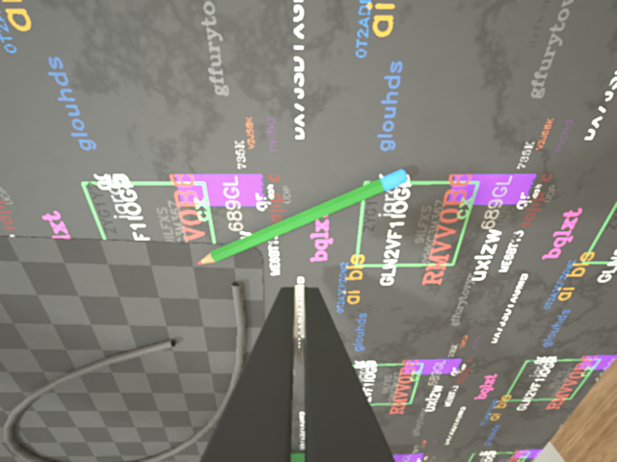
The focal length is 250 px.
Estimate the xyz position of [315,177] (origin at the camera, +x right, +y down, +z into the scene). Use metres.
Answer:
(0.004, -0.030, 0.140)

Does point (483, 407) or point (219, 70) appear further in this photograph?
point (483, 407)

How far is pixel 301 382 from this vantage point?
218 mm

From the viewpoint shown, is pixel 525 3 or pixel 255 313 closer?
pixel 525 3

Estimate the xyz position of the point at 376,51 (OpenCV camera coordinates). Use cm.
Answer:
(3.1, -8.3, 11.6)

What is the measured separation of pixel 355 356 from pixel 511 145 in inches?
7.09

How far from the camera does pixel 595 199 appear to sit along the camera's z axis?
0.15 metres

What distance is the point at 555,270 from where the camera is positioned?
174 mm

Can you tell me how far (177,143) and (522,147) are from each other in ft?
0.60

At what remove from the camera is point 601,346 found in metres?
0.21

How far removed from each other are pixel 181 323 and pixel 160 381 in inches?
2.84

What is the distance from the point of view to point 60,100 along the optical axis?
0.12 metres

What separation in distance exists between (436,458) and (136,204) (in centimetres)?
39.4

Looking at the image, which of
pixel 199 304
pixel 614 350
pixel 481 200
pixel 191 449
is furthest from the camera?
pixel 191 449

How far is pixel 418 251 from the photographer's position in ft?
0.54

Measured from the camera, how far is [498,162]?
14.0cm

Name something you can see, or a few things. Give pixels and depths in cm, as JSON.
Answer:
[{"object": "pencil", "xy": [308, 216], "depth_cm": 14.1}]

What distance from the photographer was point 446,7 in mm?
109
